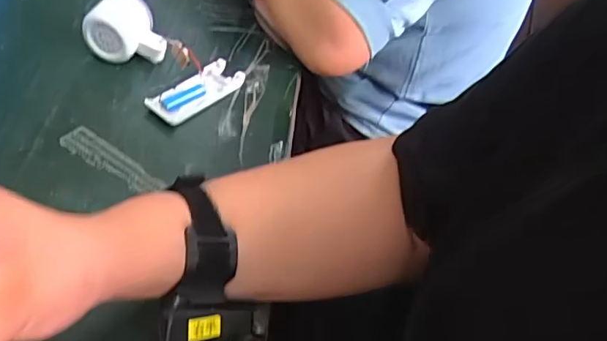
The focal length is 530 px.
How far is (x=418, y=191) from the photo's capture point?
414 millimetres

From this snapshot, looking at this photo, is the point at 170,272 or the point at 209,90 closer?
the point at 170,272

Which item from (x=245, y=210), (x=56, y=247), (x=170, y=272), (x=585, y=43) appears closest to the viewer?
(x=56, y=247)

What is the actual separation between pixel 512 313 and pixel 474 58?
0.526m

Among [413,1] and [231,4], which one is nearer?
[413,1]

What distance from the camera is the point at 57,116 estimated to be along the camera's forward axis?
0.490m

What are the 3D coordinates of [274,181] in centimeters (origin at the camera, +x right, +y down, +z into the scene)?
(-2.2, 0.8, 38.9)

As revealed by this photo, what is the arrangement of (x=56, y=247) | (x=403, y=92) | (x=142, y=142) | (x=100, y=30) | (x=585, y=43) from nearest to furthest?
(x=56, y=247) < (x=585, y=43) < (x=142, y=142) < (x=100, y=30) < (x=403, y=92)

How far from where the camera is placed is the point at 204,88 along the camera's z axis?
0.546 metres

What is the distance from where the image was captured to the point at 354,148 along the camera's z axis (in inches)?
17.58

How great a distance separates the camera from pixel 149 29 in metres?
0.562

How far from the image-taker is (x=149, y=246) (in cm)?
29.8

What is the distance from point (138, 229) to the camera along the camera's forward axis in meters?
0.300

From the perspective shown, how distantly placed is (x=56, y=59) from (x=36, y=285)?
1.397ft

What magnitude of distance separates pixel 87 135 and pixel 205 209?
0.209m

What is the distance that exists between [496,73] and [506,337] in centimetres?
16.7

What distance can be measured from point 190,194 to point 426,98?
49.2 centimetres

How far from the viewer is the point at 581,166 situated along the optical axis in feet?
0.861

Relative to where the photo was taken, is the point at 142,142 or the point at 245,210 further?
the point at 142,142

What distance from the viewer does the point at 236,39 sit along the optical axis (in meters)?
0.646

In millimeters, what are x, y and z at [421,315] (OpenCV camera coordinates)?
(74, 93, 343)

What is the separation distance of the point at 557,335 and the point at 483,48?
1.790ft

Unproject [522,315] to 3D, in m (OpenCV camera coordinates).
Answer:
(0.104, 0.070, 0.261)
